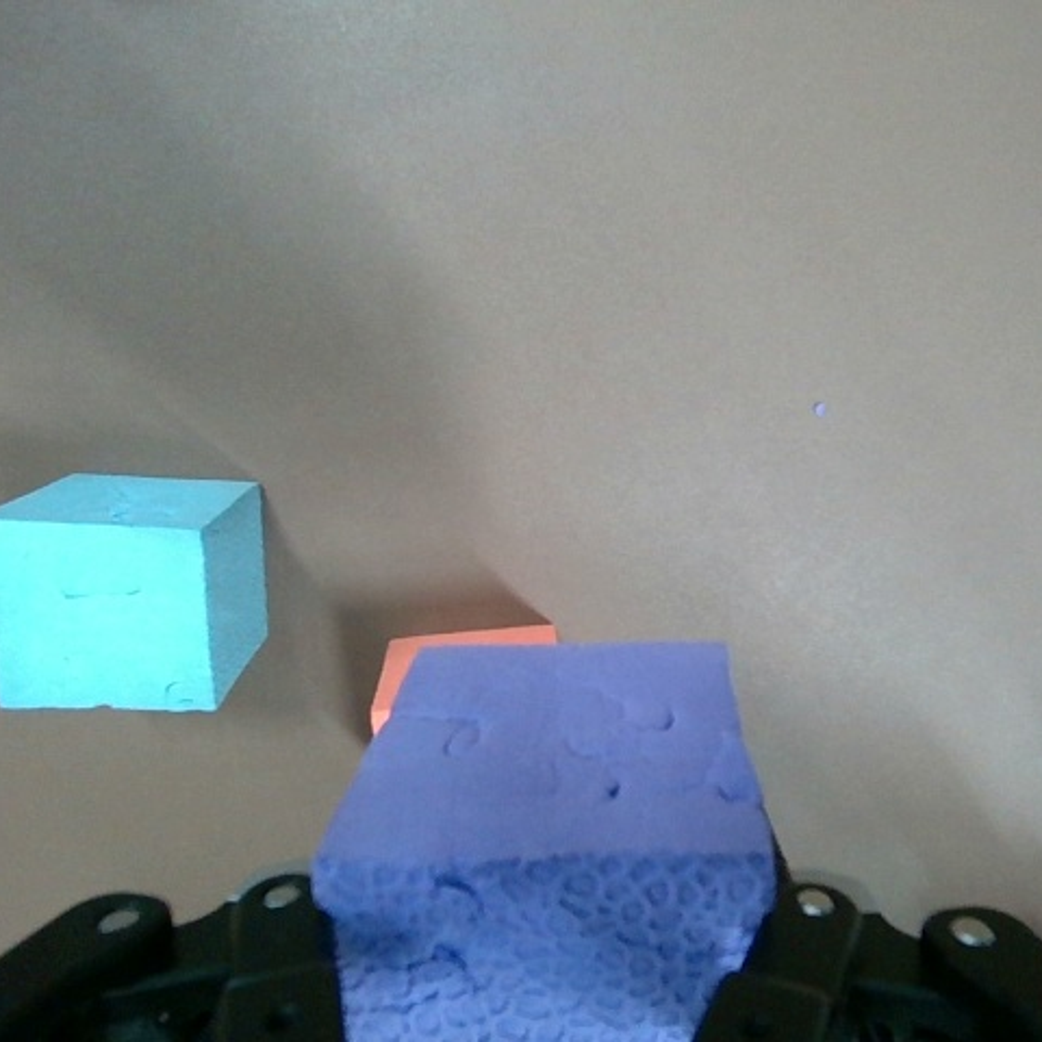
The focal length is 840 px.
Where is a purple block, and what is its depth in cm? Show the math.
Pixel: (545, 862)
Endpoints: (324, 843), (771, 843)
Apparent size = 771 − 324 = 447 px
Physical size ≈ 6.1 cm
Depth = focal length × physical size ÷ apparent size = 840 × 6.1 ÷ 447 = 11.5 cm
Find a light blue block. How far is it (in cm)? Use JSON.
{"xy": [122, 585], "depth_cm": 24.1}
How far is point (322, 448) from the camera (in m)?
0.295
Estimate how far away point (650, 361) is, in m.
0.302
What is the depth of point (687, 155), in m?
0.285
